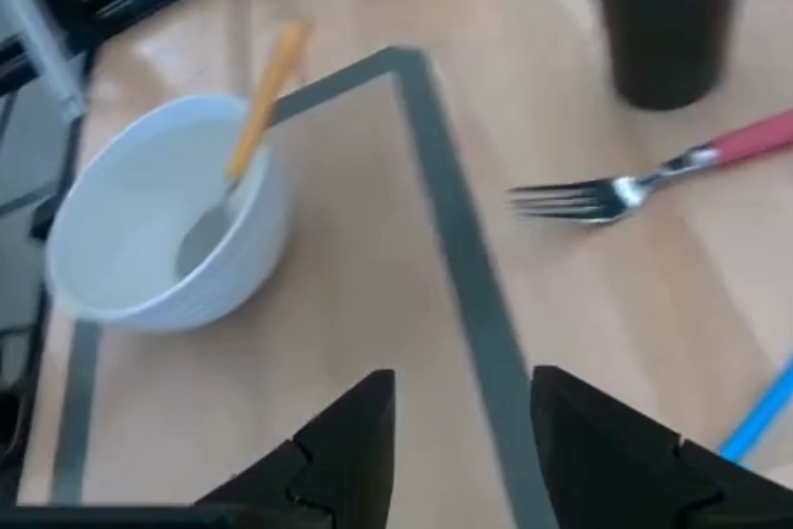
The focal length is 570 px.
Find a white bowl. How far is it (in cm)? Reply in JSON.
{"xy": [146, 191], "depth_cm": 37.6}
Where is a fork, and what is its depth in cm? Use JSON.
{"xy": [604, 200], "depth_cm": 28.8}
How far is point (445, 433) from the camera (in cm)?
27.0
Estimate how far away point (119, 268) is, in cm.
35.9
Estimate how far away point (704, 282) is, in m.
0.256
